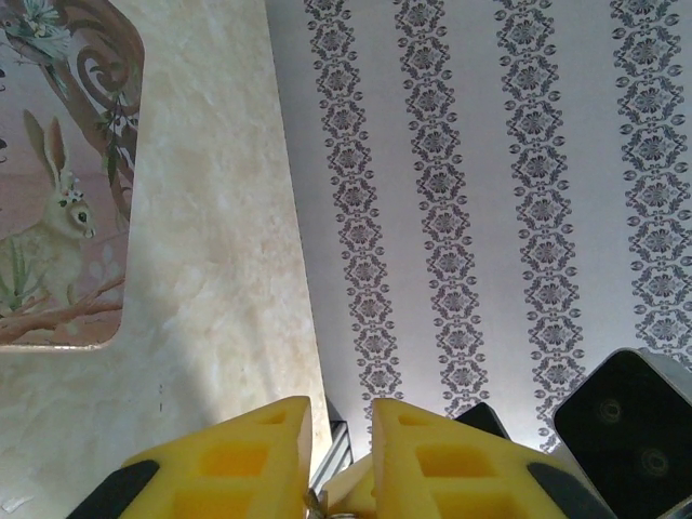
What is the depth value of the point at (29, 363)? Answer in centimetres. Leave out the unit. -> 24
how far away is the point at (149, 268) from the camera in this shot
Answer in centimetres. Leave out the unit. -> 34
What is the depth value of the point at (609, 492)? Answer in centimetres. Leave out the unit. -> 14
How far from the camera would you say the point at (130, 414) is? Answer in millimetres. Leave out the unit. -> 307
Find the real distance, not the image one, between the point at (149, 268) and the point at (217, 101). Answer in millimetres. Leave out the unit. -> 217
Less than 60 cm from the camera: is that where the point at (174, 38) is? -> yes
